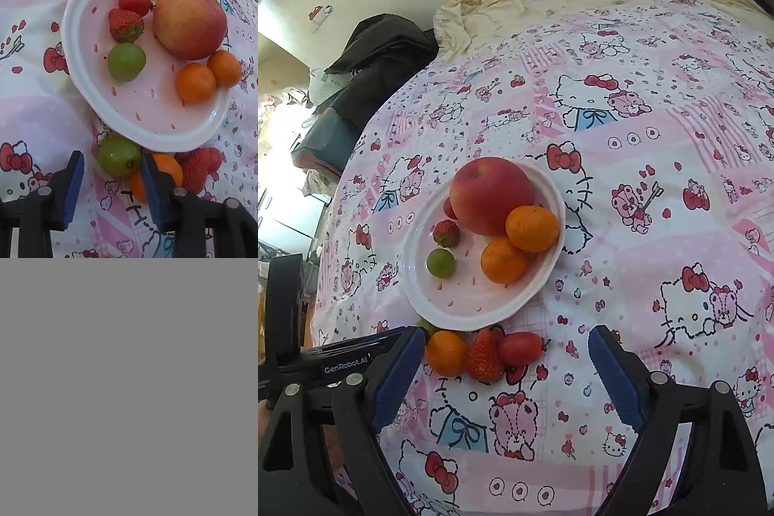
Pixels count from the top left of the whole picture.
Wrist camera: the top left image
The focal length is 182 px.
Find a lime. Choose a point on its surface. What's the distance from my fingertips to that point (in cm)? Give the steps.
Where the fingertips would meet: at (111, 158), depth ≈ 13.1 cm
Lime: at (119, 156), depth ≈ 12.0 cm
Ahead = object depth - fingertip depth = 12.0 - 13.1 = -1.1 cm
Right of the fingertips ≈ 0.6 cm
Down from the fingertips ≈ -0.4 cm
Straight-line distance = sqrt(ahead^2 + right^2 + down^2) = sqrt((-1.1)^2 + 0.6^2 + (-0.4)^2) = 1.3 cm
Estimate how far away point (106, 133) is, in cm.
14.1
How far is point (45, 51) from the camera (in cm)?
13.4
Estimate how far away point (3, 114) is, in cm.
10.6
